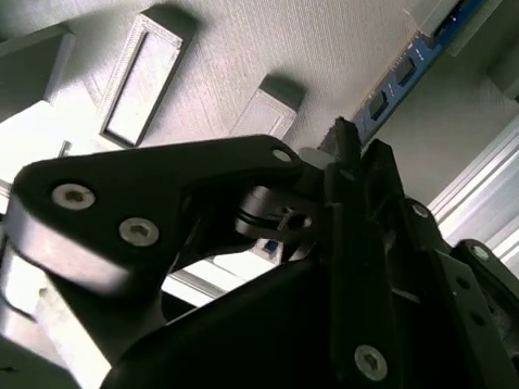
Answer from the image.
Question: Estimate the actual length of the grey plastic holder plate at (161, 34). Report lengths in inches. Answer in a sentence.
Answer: Tip to tip, the grey plastic holder plate at (161, 34) measures about 2.3 inches.

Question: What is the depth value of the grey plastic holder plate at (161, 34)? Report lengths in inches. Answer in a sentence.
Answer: The estimated depth of the grey plastic holder plate at (161, 34) from the camera is 5.8 inches.

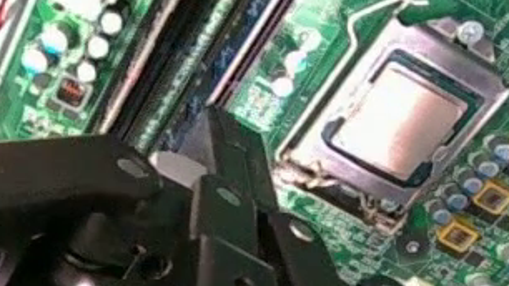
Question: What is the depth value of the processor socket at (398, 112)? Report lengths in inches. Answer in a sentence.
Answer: The estimated depth of the processor socket at (398, 112) from the camera is 8.1 inches.

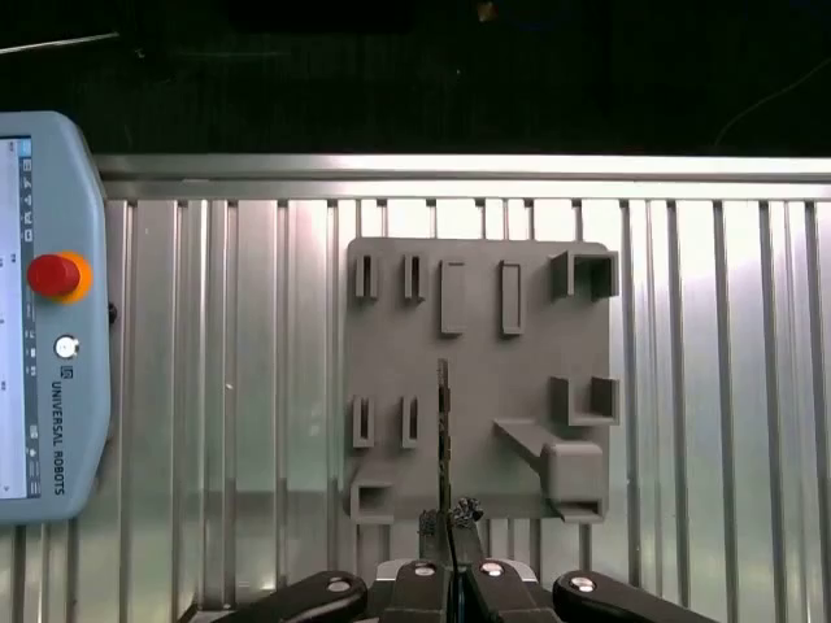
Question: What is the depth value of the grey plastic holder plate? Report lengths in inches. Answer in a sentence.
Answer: The estimated depth of the grey plastic holder plate from the camera is 15.6 inches.

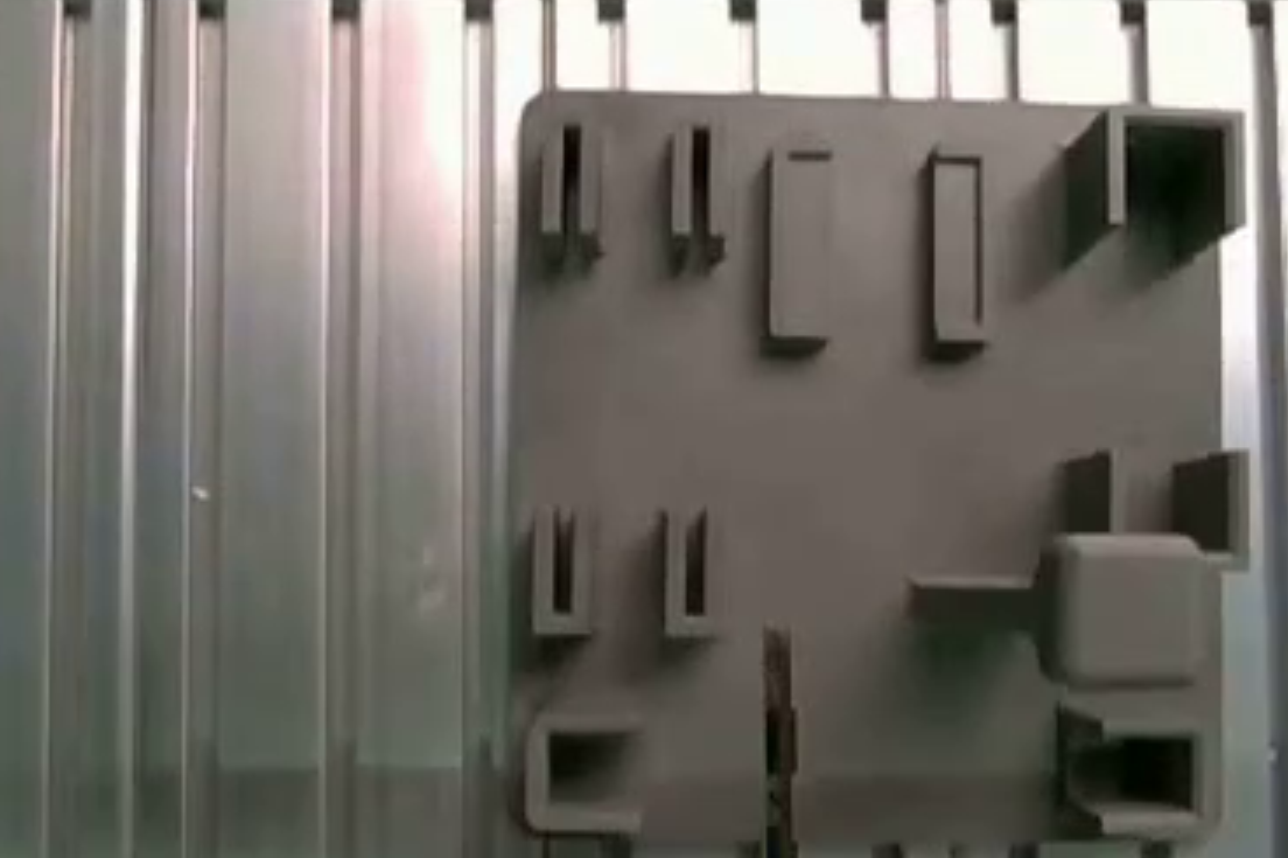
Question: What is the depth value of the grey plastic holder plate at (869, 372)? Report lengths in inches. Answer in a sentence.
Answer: The estimated depth of the grey plastic holder plate at (869, 372) from the camera is 16.0 inches.

